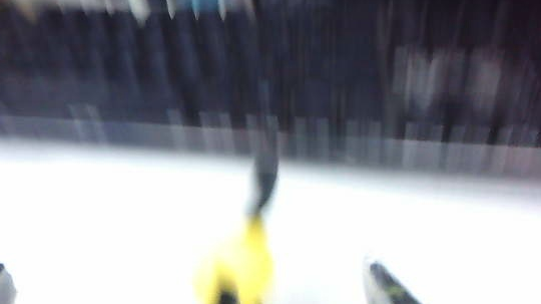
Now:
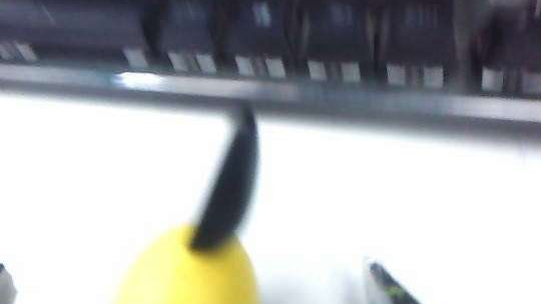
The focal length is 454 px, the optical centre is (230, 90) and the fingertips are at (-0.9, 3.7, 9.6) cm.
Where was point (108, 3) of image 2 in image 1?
[156, 80]
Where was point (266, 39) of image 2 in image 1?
[267, 103]
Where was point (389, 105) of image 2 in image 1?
[349, 146]
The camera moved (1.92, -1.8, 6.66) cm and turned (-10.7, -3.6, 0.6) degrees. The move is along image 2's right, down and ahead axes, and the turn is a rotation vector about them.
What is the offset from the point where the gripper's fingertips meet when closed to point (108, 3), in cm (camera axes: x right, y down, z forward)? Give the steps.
Match in image 1: (156, 80)
Lens distortion: small
Corrected for the turn = (156, 80) rotated by (10.7, 3.6, -0.6) degrees = (183, -5)
Disparity in x = 183 - 108 = 75 px
Pixels from centre = 183 - 230 = -47 px
Depth = (focal length · move right - pixels from centre · move ahead) / disparity = (454 · 1.92 - (-47) · 6.66) / 75 = (871.68 - (-313.02)) / 75 = 1184.7 / 75 = 15.8 cm
Right of the camera = (x - centre x) · depth / focal length = (108 - 230) · 15.8 / 454 = -4.2 cm
Down from the camera = (y - centre y) · depth / focal length = (3 - 90) · 15.8 / 454 = -3.0 cm
Offset = (right, down, depth) - fingertips = (-4.2, -3.0, 15.8) - (-0.9, 3.7, 9.6) = (-3.3, -6.7, 6.2) cm
Between the fingers? no
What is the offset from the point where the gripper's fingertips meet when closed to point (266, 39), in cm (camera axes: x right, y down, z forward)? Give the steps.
Match in image 1: (267, 103)
Lens distortion: small
Corrected for the turn = (267, 103) rotated by (10.7, 3.6, -0.6) degrees = (296, 17)
Disparity in x = 296 - 266 = 30 px
Pixels from centre = 296 - 230 = 66 px
Depth = (focal length · move right - pixels from centre · move ahead) / disparity = (454 · 1.92 - 66 · 6.66) / 30 = (871.68 - 439.56) / 30 = 432.12 / 30 = 14.4 cm
Right of the camera = (x - centre x) · depth / focal length = (266 - 230) · 14.4 / 454 = 1.1 cm
Down from the camera = (y - centre y) · depth / focal length = (39 - 90) · 14.4 / 454 = -1.6 cm
Offset = (right, down, depth) - fingertips = (1.1, -1.6, 14.4) - (-0.9, 3.7, 9.6) = (2.0, -5.3, 4.8) cm
Between the fingers? no
